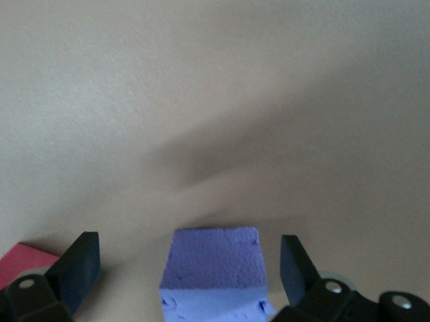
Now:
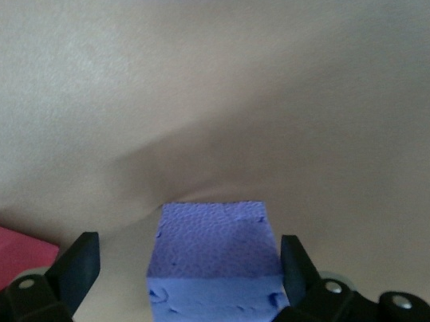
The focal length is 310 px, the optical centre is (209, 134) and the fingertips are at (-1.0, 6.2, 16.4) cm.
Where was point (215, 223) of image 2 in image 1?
[216, 245]
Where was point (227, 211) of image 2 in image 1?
[226, 235]
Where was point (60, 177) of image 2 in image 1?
[92, 207]
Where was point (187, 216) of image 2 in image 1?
[192, 240]
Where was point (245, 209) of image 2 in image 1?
[241, 233]
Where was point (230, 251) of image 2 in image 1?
[226, 268]
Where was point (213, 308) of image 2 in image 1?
[212, 315]
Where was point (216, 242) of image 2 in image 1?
[215, 260]
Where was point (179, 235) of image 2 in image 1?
[186, 255]
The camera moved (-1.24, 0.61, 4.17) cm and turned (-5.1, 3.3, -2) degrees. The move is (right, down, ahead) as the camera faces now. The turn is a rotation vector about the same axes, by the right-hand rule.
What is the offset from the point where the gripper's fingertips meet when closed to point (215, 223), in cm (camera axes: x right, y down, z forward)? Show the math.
Same point in image 1: (216, 245)
Lens distortion: small
Corrected for the turn = (216, 245) rotated by (5.1, -3.3, 2) degrees = (195, 215)
Parallax in x = 195 - 215 = -20 px
Pixels from centre = 195 - 209 = -14 px
Depth = (focal length * move right - pixels from centre * move ahead) / parallax = (310 * (-1.24) - (-14) * 4.17) / (-20) = (-384.4 - (-58.38)) / (-20) = -326.02 / (-20) = 16.3 cm
Right of the camera = (x - centre x) * depth / focal length = (215 - 209) * 16.3 / 310 = 0.3 cm
Down from the camera = (y - centre y) * depth / focal length = (223 - 134) * 16.3 / 310 = 4.7 cm
From the fingertips = (right, down, depth) - fingertips = (0.3, 4.7, 16.3) - (-1.0, 6.2, 16.4) = (1.3, -1.5, -0.1) cm
Between the fingers? maybe
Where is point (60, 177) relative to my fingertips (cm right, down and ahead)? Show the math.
Same point in image 1: (92, 207)
Lens distortion: small, but there's too little parallax to triangulate reliably
Depth by eye ~ 18.0 cm
Right of the camera = (x - centre x) * depth / focal length = (60 - 209) * 18.0 / 310 = -8.7 cm
Down from the camera = (y - centre y) * depth / focal length = (177 - 134) * 18.0 / 310 = 2.5 cm
From the fingertips = (right, down, depth) - fingertips = (-8.7, 2.5, 18.0) - (-1.0, 6.2, 16.4) = (-7.7, -3.7, 1.6) cm
Between the fingers? no
